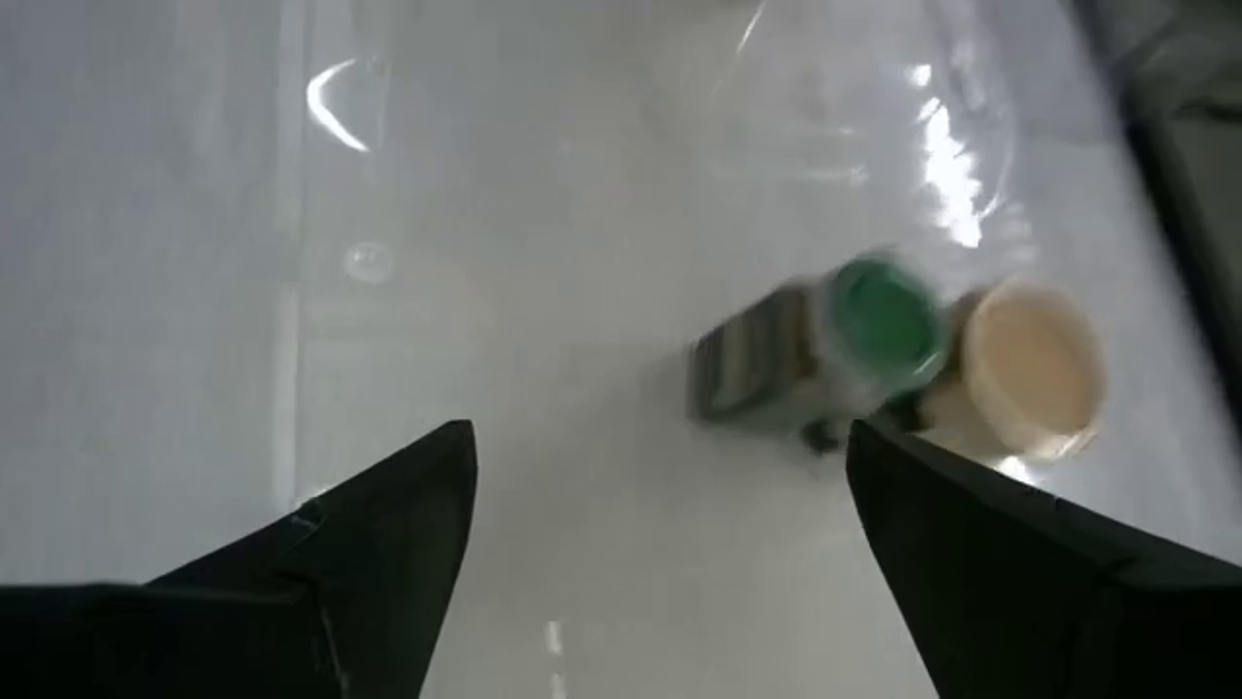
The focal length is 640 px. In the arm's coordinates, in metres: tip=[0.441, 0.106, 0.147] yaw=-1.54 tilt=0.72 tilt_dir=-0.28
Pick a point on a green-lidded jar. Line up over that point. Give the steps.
Green-lidded jar: at (839, 346)
Going straight down, the gripper lands at: (540, 513)
Error right in the image ≈ 0.075 m
Error up in the image ≈ 0.045 m
Image right, in the arm's axes = (cos(yaw), sin(yaw)) = (cos(-1.54), sin(-1.54)) = (0.031, -1.000)
Image up, in the arm's axes = (-sin(yaw), cos(yaw)) = (1.000, 0.031)
Move = error right × image right + error up × image up = 0.075 × (0.031, -1.000) + 0.045 × (1.000, 0.031) = (0.047, -0.074) m
Goal = tip + move = (0.441, 0.106) + (0.047, -0.074) = (0.488, 0.032) m
Length of the move = √(0.047² + (-0.074)²) = 0.088 m
Lined up before moving (within 0.02 m)? 0.088 ≥ 0.02, so no
